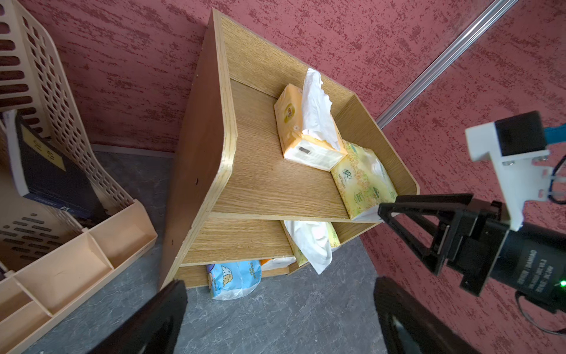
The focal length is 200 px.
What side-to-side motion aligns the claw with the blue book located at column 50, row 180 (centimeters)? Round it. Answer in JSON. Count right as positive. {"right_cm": -35}
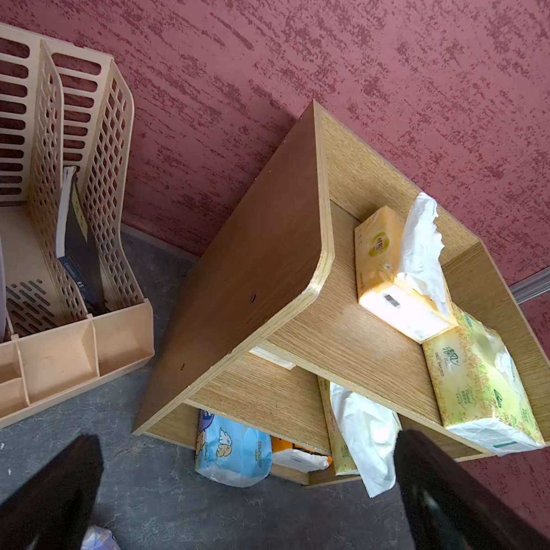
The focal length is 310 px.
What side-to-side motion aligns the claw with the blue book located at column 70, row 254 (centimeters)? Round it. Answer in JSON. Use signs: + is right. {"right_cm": -21}
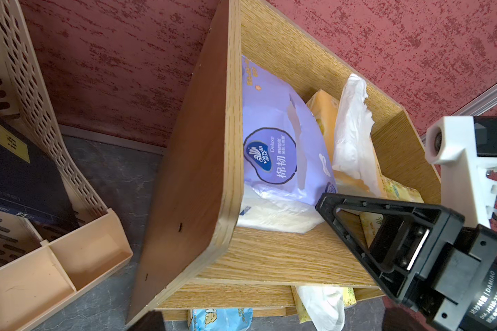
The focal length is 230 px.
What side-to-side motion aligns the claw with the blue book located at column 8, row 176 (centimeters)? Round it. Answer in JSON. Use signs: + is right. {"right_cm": -32}
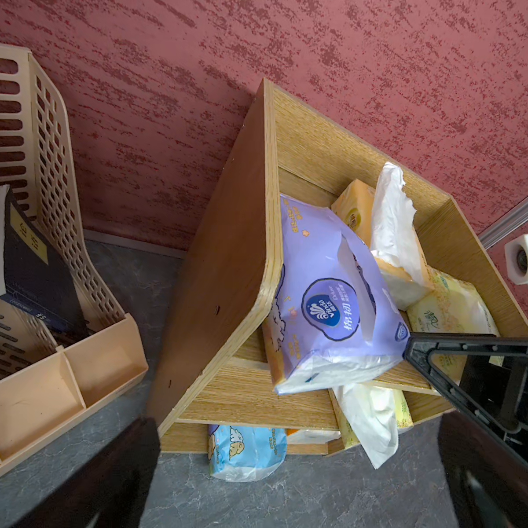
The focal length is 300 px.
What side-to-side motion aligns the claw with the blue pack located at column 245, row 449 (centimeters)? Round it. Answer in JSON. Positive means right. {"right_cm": -8}
